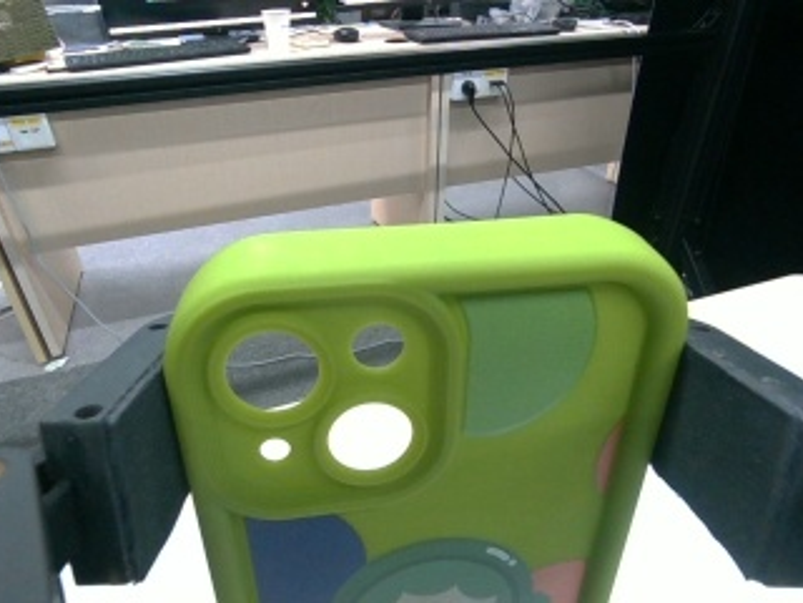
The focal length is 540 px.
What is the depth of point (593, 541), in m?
0.10
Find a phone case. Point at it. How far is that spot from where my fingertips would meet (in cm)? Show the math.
Where the fingertips would meet: pixel (424, 333), depth ≈ 11.2 cm
Phone case: pixel (503, 508), depth ≈ 8.8 cm
Forward = object depth − fingertip depth = 8.8 − 11.2 = -2.4 cm
Right of the fingertips ≈ 1.1 cm
Down from the fingertips ≈ 2.7 cm
Distance = √(forward² + right² + down²) = √((-2.4)² + 1.1² + 2.7²) = 3.8 cm
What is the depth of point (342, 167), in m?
1.57
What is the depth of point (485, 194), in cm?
238.1
